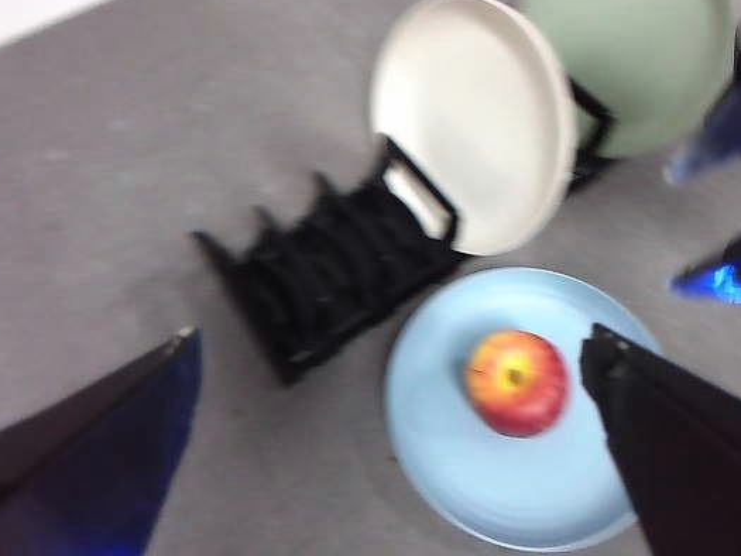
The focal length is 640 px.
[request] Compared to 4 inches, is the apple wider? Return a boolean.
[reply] false
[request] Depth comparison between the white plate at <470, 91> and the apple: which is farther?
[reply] white plate
